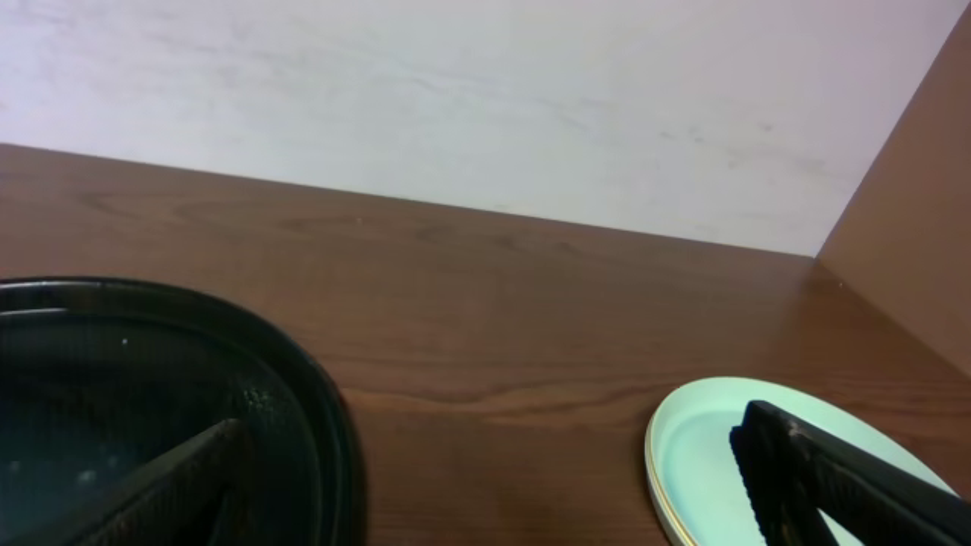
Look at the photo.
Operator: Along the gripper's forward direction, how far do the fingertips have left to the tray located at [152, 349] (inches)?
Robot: 7.6 inches
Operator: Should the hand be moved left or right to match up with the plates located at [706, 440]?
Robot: right
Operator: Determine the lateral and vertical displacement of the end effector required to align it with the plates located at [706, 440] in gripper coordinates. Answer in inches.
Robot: right by 5.9 inches, down by 6.7 inches
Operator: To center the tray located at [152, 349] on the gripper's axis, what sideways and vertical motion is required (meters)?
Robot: left by 0.214 meters, down by 0.106 meters
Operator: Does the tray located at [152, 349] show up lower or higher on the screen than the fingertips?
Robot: higher
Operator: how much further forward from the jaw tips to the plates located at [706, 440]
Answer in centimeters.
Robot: 18.2 centimeters
